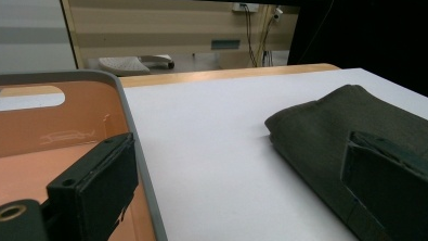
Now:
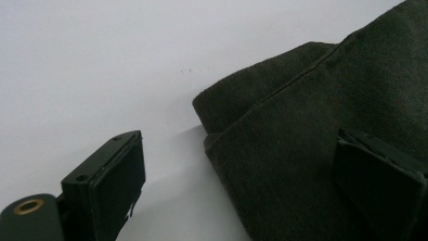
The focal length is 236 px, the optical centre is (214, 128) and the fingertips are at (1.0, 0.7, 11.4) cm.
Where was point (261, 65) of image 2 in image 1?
[293, 107]
